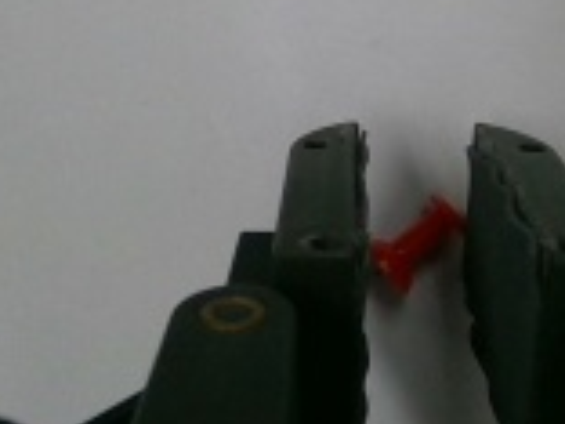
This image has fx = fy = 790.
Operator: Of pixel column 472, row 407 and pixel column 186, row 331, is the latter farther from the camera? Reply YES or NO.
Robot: NO
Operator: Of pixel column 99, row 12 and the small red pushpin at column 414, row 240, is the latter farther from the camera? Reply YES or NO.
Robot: NO
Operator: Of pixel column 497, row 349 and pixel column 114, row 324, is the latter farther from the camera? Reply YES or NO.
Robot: YES
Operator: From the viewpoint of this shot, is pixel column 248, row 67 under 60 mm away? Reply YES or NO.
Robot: NO
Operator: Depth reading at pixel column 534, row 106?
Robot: Roughly 112 mm
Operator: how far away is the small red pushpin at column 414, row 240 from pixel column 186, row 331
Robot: Roughly 45 mm
